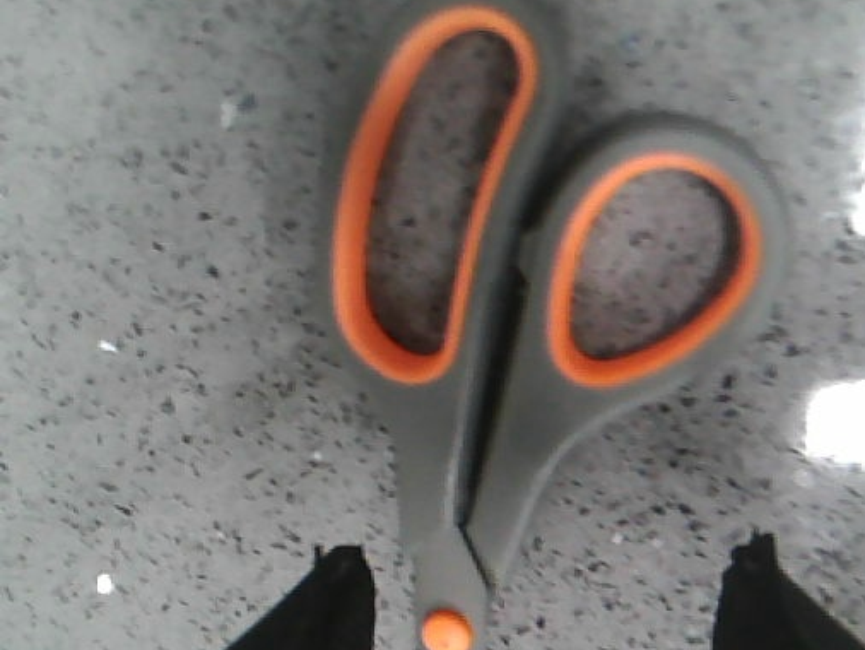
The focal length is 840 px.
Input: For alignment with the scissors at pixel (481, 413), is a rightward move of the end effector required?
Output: no
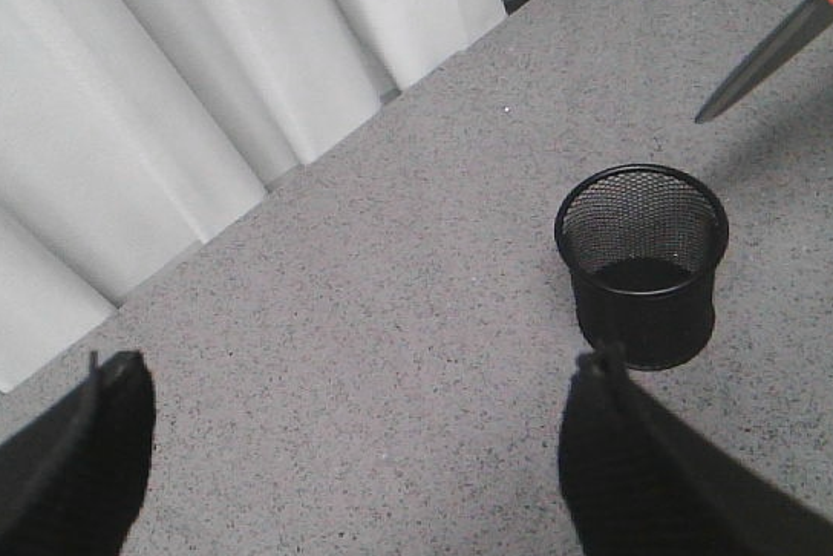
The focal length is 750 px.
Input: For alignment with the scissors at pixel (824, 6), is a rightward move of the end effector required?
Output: yes
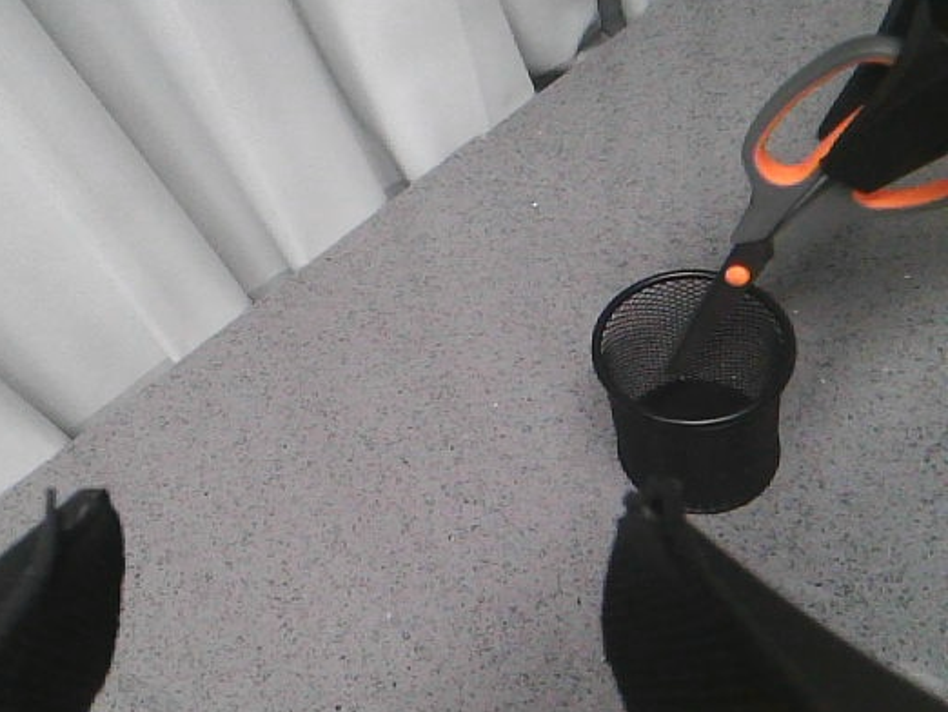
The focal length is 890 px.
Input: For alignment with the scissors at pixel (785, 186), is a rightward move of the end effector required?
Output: yes
